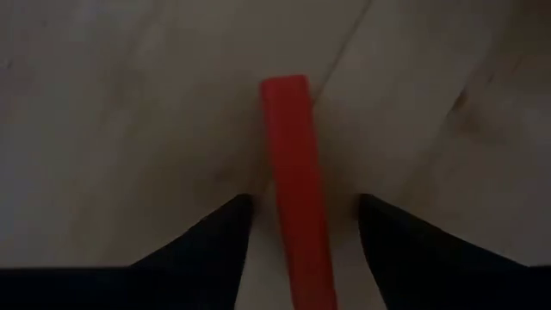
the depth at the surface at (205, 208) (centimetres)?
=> 10.0 cm
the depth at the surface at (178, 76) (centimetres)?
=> 9.3 cm
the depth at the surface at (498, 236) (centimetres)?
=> 10.0 cm
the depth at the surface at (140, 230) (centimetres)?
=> 10.2 cm
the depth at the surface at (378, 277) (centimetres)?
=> 8.7 cm
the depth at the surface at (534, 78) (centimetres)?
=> 9.1 cm
